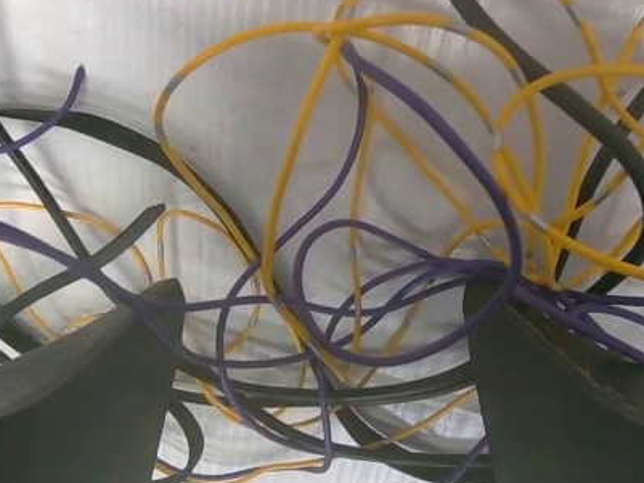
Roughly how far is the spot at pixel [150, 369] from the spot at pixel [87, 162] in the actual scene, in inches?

3.2

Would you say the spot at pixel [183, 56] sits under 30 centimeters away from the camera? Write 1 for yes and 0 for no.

1

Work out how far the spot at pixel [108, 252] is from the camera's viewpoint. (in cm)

17.9

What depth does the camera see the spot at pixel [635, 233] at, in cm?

14.4

